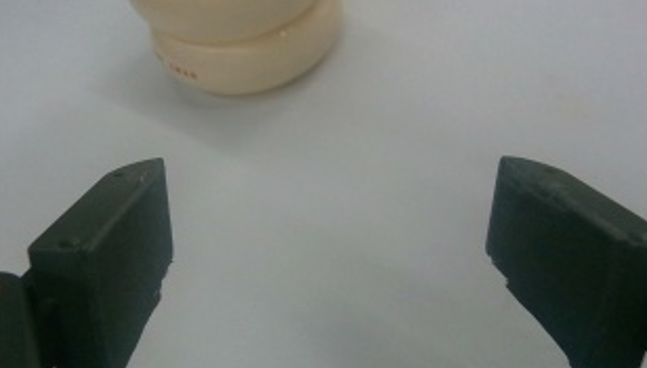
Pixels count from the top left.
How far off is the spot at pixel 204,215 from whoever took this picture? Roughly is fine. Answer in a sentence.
Relative to the camera, the spot at pixel 204,215 sits at a depth of 8 inches.
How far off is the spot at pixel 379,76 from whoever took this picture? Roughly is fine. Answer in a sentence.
Relative to the camera, the spot at pixel 379,76 sits at a depth of 9 inches.
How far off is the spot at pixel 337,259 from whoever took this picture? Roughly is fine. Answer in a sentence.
Relative to the camera, the spot at pixel 337,259 sits at a depth of 7 inches.
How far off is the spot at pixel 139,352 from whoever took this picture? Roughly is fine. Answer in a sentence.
Relative to the camera, the spot at pixel 139,352 sits at a depth of 6 inches.
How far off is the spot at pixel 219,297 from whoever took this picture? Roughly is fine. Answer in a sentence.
Relative to the camera, the spot at pixel 219,297 sits at a depth of 7 inches.
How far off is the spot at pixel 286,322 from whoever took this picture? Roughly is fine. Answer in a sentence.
Relative to the camera, the spot at pixel 286,322 sits at a depth of 6 inches.
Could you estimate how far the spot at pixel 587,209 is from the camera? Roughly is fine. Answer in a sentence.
The estimated depth of the spot at pixel 587,209 from the camera is 3 inches.
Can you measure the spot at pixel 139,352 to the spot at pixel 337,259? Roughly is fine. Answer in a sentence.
The 3D distance between the spot at pixel 139,352 and the spot at pixel 337,259 comes to 3 inches.
